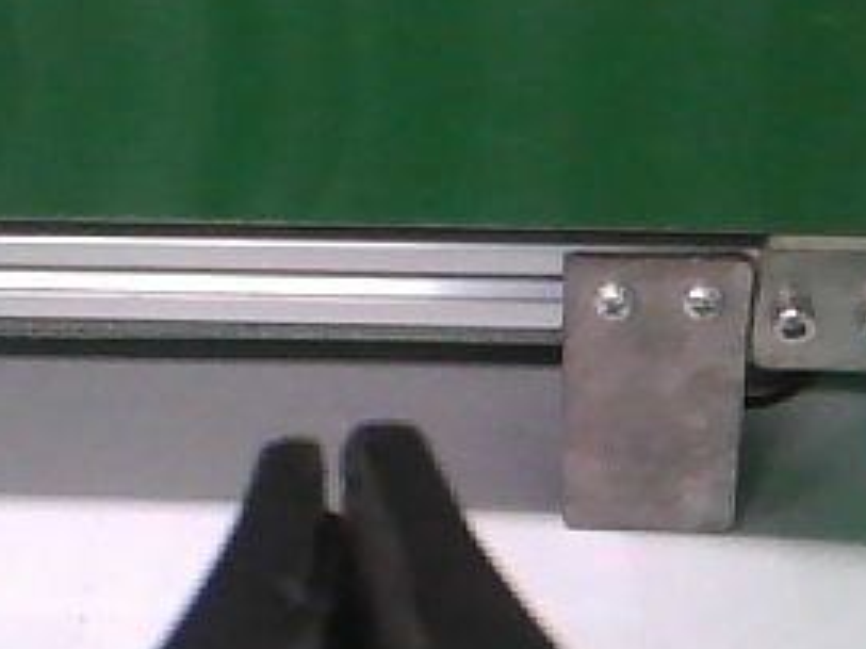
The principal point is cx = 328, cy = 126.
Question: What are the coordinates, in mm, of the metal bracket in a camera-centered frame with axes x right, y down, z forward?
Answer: (63, 51, 300)

